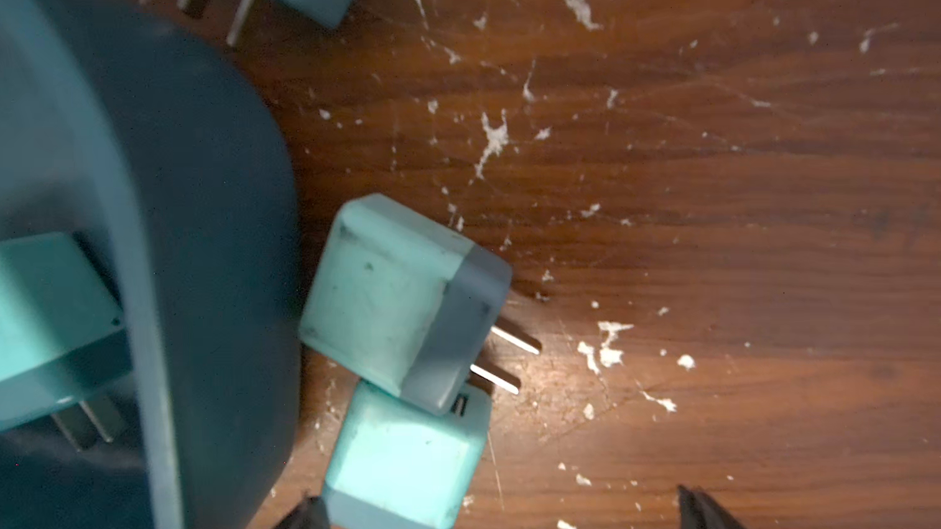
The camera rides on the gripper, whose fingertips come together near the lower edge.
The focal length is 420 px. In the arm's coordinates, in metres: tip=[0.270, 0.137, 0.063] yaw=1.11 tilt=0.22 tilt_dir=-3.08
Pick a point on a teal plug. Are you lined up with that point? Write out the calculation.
Teal plug: pixel (407, 456)
Spot straight below the gripper: (512, 402)
Error right in the picture ≈ -0.028 m
Error up in the picture ≈ -0.002 m
Picture right, in the arm's axes = (cos(yaw), sin(yaw)) = (cos(1.11), sin(1.11)) = (0.445, 0.896)
Picture up, in the arm's axes = (-sin(yaw), cos(yaw)) = (-0.896, 0.445)
Move = error right × picture right + error up × picture up = -0.028 × (0.445, 0.896) + (-0.002) × (-0.896, 0.445) = (-0.011, -0.026) m
New position = tip + move = (0.270, 0.137) + (-0.011, -0.026) = (0.259, 0.111) m
Distance to move = √((-0.011)² + (-0.026)²) = 0.028 m
Lined up (within 0.02 m)? 0.028 ≥ 0.02, so no
